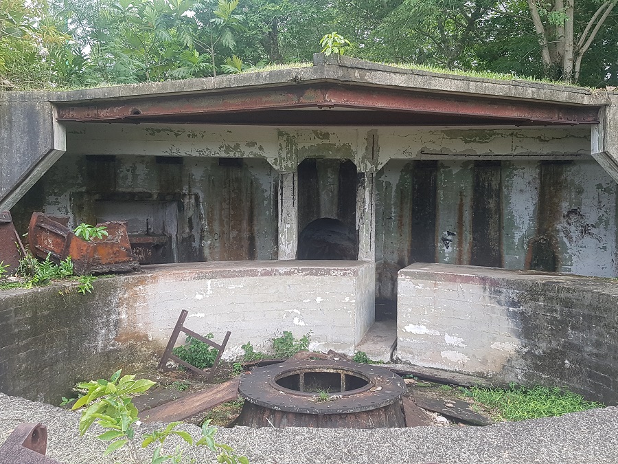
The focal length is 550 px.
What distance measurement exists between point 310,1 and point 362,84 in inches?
472

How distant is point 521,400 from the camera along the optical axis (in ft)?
21.4

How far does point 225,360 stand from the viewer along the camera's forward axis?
26.5 feet

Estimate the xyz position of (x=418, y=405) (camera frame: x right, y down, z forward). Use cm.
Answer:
(127, 201, 636)

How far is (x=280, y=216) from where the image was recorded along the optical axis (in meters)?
9.95

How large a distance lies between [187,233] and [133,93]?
15.0 ft

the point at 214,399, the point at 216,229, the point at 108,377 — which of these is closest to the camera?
the point at 214,399

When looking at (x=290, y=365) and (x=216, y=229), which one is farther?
(x=216, y=229)

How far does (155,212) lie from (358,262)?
478cm

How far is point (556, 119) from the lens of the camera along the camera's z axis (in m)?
7.33

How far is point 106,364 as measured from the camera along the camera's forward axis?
7154 mm

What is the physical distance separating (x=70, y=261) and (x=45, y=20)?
5.71 m

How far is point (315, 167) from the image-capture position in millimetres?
11699

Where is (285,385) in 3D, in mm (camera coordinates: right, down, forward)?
(-262, 1771, 6436)

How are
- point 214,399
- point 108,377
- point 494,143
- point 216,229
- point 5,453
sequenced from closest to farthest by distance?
point 5,453
point 214,399
point 108,377
point 494,143
point 216,229

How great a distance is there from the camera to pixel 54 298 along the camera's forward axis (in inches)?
252

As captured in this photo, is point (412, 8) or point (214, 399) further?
point (412, 8)

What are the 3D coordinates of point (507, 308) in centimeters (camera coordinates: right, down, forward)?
(267, 103, 734)

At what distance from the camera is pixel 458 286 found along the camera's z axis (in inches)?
305

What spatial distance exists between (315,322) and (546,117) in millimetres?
4377

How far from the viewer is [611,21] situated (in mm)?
12825

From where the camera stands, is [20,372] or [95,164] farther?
[95,164]

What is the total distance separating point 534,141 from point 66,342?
7.59 m
